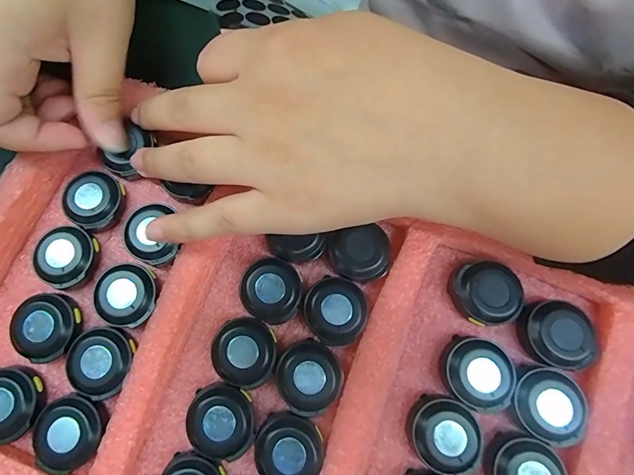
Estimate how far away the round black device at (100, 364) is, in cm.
17.8
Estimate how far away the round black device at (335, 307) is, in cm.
18.4
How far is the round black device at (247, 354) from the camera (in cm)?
17.8
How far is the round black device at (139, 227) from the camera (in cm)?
19.3
